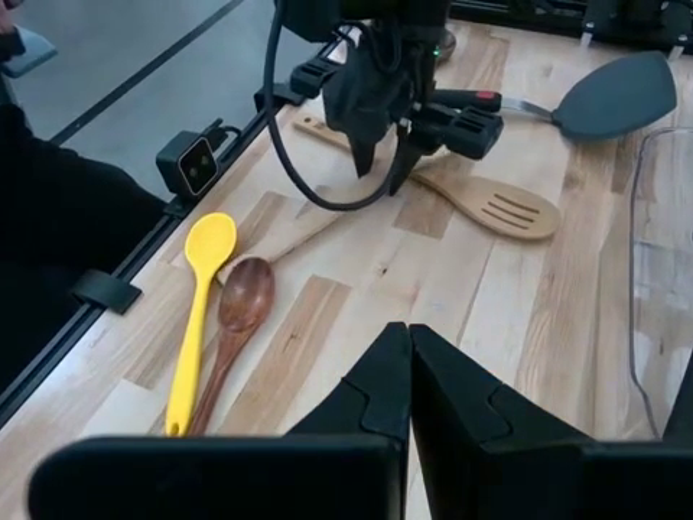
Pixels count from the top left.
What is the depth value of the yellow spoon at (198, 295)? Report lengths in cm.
About 37.6 centimetres.
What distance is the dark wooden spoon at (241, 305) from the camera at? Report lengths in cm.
It's about 36.8 centimetres away.
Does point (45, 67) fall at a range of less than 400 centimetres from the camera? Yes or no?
Yes.
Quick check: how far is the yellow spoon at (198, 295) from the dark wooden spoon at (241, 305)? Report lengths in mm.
That's roughly 37 millimetres.
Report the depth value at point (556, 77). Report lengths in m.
Around 0.558 metres.
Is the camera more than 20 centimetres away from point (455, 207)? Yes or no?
Yes.
